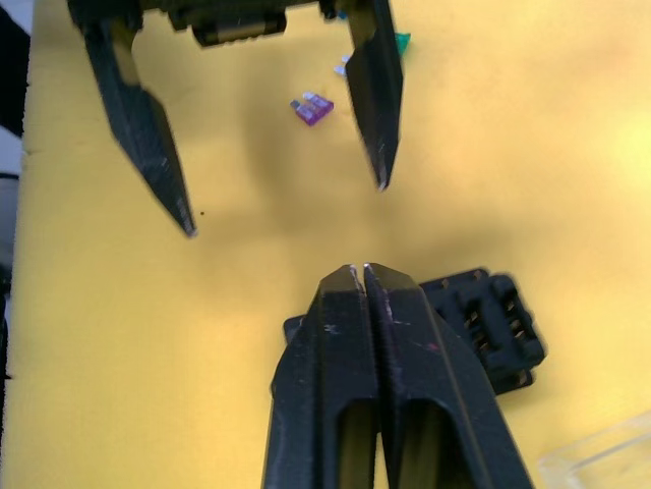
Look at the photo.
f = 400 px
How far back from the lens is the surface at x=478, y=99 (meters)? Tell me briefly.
It's roughly 0.230 m from the lens.
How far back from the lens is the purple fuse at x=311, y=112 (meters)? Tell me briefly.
It's roughly 0.215 m from the lens.
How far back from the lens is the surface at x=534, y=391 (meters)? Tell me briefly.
It's roughly 0.166 m from the lens.
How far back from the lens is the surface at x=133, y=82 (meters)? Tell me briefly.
It's roughly 0.128 m from the lens.
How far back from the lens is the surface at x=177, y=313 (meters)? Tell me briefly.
It's roughly 0.171 m from the lens.
